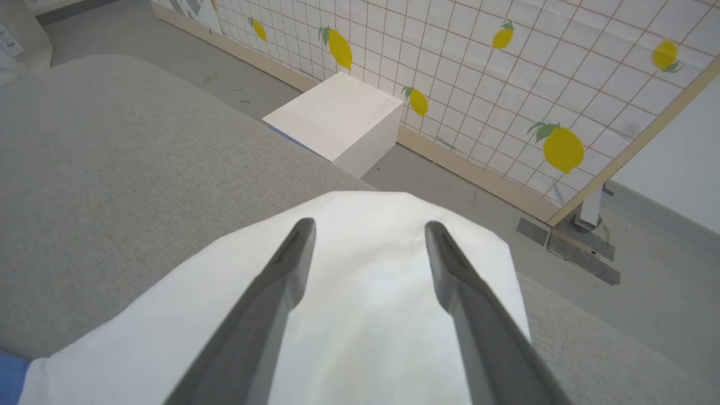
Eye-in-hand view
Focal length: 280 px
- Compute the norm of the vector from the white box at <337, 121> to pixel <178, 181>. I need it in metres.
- About 0.472 m.
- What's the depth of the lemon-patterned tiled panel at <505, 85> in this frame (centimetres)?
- Roughly 55.5 cm.
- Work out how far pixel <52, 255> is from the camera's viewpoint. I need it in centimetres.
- Approximately 19.6 cm.
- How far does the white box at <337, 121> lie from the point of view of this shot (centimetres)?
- The white box at <337, 121> sits about 67.2 cm away.
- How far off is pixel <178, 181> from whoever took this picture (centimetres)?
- Estimated at 24.8 cm.
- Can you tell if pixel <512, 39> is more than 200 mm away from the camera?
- Yes.
